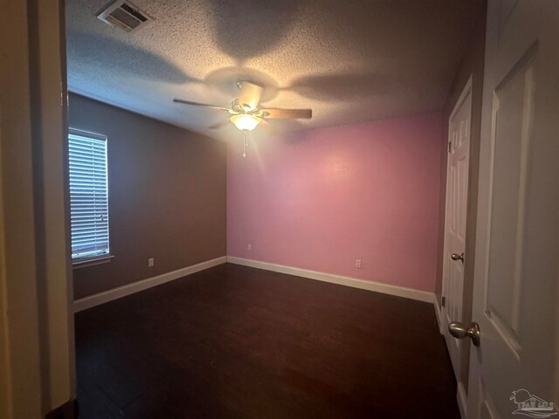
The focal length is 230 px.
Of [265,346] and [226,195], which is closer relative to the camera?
[265,346]

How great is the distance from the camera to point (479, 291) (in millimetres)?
723

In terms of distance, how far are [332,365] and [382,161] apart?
97.7 inches

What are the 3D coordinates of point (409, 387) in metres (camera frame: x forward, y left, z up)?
(1.62, -0.91, -1.25)

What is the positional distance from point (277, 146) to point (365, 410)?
343 cm

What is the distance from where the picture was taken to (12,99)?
1.00ft

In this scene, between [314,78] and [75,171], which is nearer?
[314,78]

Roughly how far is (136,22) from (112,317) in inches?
106

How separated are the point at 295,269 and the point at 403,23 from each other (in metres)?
3.29

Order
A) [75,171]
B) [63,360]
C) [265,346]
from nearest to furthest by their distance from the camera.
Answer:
1. [63,360]
2. [265,346]
3. [75,171]

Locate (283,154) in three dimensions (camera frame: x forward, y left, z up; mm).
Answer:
(3854, -66, 912)

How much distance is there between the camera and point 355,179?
3.32 metres

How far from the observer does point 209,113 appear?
2.92 metres

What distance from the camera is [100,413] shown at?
4.69ft

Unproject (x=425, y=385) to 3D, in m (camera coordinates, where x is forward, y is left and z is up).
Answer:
(1.63, -1.04, -1.25)

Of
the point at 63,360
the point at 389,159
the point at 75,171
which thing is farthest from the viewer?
the point at 389,159

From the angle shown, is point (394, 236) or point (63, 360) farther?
point (394, 236)

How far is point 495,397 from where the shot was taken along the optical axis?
0.58 m

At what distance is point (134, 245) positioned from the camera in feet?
10.1

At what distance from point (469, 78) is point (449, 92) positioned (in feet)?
3.02

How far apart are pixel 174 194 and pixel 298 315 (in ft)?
8.16

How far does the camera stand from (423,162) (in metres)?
2.88

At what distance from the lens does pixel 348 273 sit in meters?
3.43
